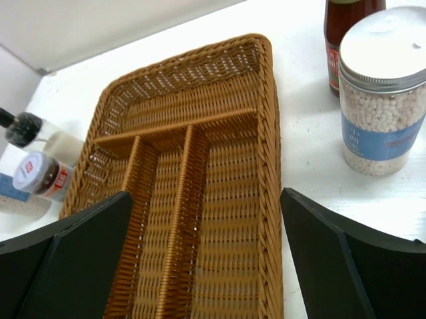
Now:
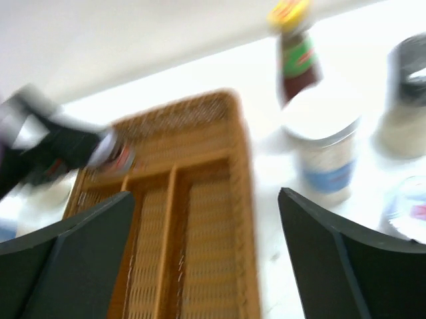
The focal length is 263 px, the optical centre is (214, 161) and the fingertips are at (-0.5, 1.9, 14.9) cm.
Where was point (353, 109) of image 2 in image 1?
out of view
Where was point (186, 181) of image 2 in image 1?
[204, 140]
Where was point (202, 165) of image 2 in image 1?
[223, 123]
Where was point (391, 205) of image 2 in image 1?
out of view
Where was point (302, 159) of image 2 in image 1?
[348, 116]
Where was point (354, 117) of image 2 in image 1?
out of view
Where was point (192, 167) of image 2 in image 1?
[210, 125]
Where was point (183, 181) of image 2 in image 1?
[200, 140]
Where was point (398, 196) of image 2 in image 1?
out of view
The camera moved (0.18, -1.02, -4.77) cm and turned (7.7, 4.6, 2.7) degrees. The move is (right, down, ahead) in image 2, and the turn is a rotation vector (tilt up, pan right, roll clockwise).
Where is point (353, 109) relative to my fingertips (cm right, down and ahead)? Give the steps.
Match in image 1: out of view, so can't triangulate
Estimated depth ≈ 21.4 cm
Right of the camera ≈ 11.5 cm
Down from the camera ≈ -4.3 cm
From the fingertips = (right, down, depth) − fingertips = (11.5, -4.3, 21.4) − (-0.5, 1.9, 14.9) = (12.0, -6.2, 6.5) cm
Between the fingers? no
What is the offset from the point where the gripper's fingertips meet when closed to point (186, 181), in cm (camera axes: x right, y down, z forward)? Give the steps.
Match in image 1: (204, 140)
Lens distortion: small
Without the rotation = (204, 140) rotated by (-7.7, -4.6, -2.7) degrees = (183, 176)
Shift in y = 176 − 181 = -5 px, too small to triangulate
Estimated depth ≈ 39.0 cm
Right of the camera = (x − centre x) × depth / focal length = (186 − 214) × 39.0 / 263 = -4.2 cm
Down from the camera = (y − centre y) × depth / focal length = (181 − 161) × 39.0 / 263 = 3.0 cm
From the fingertips = (right, down, depth) − fingertips = (-4.2, 3.0, 39.0) − (-0.5, 1.9, 14.9) = (-3.7, 1.1, 24.1) cm
Between the fingers? no
